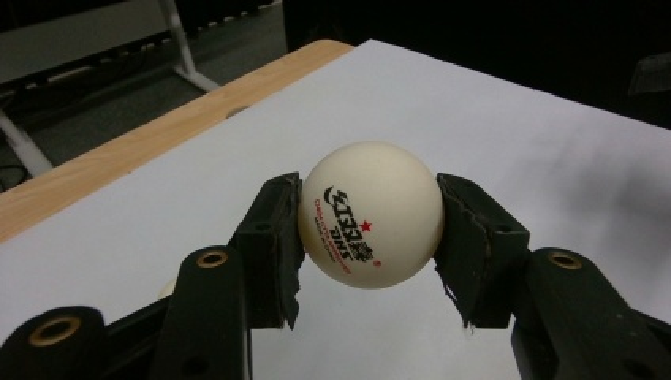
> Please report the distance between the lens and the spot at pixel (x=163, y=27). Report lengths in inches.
60.7 in.
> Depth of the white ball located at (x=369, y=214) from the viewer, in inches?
2.8 in.
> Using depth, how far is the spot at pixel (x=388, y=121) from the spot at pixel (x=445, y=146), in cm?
7.0 cm.
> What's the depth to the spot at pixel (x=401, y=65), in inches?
18.7 in.
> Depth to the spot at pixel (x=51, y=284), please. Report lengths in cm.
24.3 cm.
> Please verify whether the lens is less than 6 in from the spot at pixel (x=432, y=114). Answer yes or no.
No.
